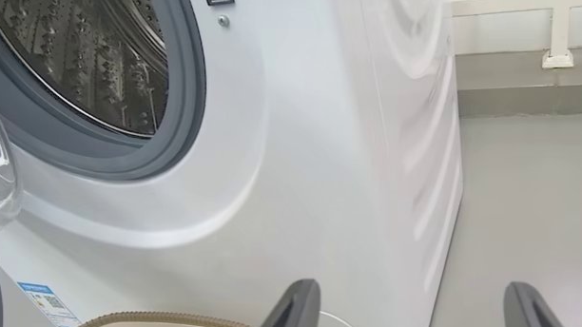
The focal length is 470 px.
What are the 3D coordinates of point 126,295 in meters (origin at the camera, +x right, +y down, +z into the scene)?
(-0.200, 0.165, 0.628)

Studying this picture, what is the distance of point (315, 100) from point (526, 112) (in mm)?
837

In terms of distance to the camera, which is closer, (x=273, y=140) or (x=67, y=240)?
(x=273, y=140)

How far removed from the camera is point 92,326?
1.900 ft

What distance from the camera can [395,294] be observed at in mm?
445

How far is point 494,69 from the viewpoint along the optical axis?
3.639ft

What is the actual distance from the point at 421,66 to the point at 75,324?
60.1 centimetres

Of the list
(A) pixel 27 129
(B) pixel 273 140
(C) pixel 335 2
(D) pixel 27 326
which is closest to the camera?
(C) pixel 335 2

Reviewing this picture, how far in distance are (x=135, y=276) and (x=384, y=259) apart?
32.0 cm

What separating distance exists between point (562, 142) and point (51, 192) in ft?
2.85

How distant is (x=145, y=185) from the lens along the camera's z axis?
20.71 inches

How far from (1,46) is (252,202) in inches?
12.90

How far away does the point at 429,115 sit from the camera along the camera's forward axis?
55.7 cm

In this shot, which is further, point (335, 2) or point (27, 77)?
point (27, 77)

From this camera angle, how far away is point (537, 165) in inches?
33.20

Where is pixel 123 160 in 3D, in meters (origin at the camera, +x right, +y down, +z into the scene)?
(-0.162, -0.001, 0.518)

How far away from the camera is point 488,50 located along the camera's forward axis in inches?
46.53

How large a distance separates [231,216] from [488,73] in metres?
0.87

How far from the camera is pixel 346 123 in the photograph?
1.188 ft

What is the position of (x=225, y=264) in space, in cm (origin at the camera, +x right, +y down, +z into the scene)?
(-6.7, 10.8, 51.7)

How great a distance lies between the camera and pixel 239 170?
455 mm

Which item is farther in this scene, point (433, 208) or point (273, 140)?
point (433, 208)

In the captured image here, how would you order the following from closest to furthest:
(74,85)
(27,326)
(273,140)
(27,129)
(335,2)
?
(335,2), (273,140), (27,129), (74,85), (27,326)
